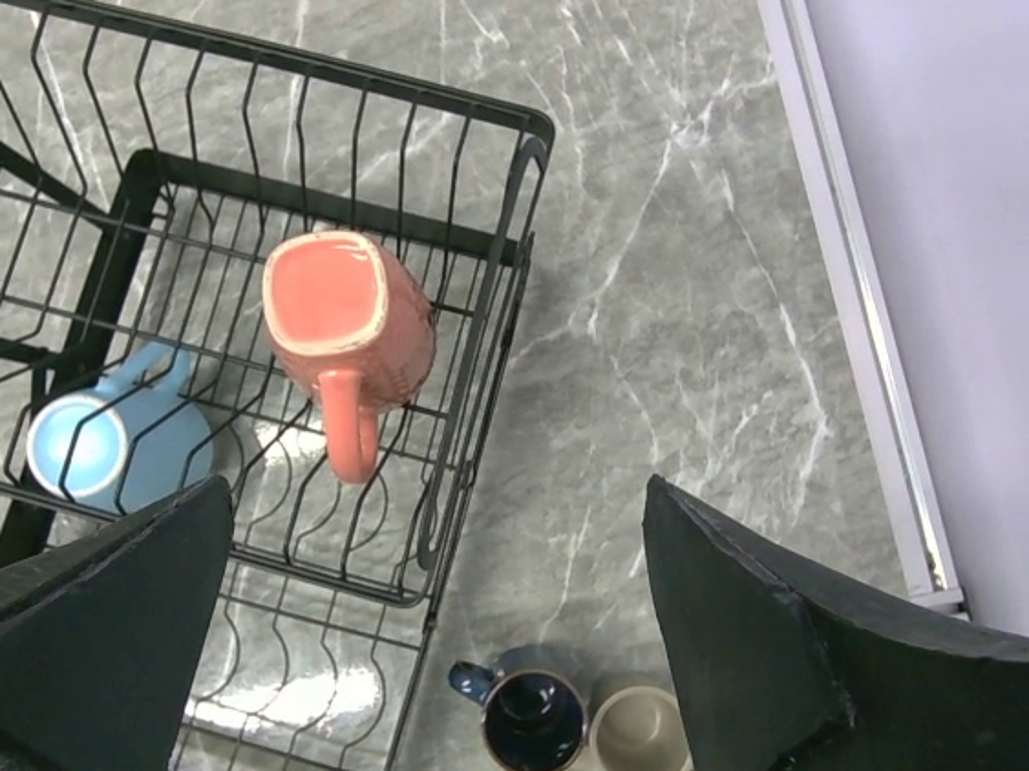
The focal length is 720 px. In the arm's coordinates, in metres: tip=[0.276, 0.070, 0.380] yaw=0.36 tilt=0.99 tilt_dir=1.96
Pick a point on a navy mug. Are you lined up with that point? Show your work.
Navy mug: at (536, 715)
Going straight down, the gripper lands at: (480, 493)
Offset right in the image: about 0.037 m
Offset up in the image: about -0.141 m
Image right, in the arm's axes = (cos(yaw), sin(yaw)) = (cos(0.36), sin(0.36)) = (0.936, 0.352)
Image up, in the arm's axes = (-sin(yaw), cos(yaw)) = (-0.352, 0.936)
Move = offset right * image right + offset up * image up = 0.037 * (0.936, 0.352) + (-0.141) * (-0.352, 0.936) = (0.084, -0.119) m
Goal = tip + move = (0.276, 0.070) + (0.084, -0.119) = (0.360, -0.049) m
Distance to move = sqrt(0.084^2 + (-0.119)^2) = 0.146 m
Lined up (within 0.02 m)? 0.146 >= 0.02, so no
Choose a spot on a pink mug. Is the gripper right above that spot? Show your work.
Pink mug: at (348, 313)
Going straight down, the gripper lands at: (480, 493)
Offset right in the image: about -0.037 m
Offset up in the image: about 0.061 m
Image right, in the arm's axes = (cos(yaw), sin(yaw)) = (cos(0.36), sin(0.36)) = (0.936, 0.352)
Image up, in the arm's axes = (-sin(yaw), cos(yaw)) = (-0.352, 0.936)
Move = offset right * image right + offset up * image up = -0.037 * (0.936, 0.352) + 0.061 * (-0.352, 0.936) = (-0.056, 0.044) m
Goal = tip + move = (0.276, 0.070) + (-0.056, 0.044) = (0.220, 0.114) m
Distance to move = sqrt((-0.056)^2 + 0.044^2) = 0.071 m
Lined up (within 0.02 m)? 0.071 >= 0.02, so no
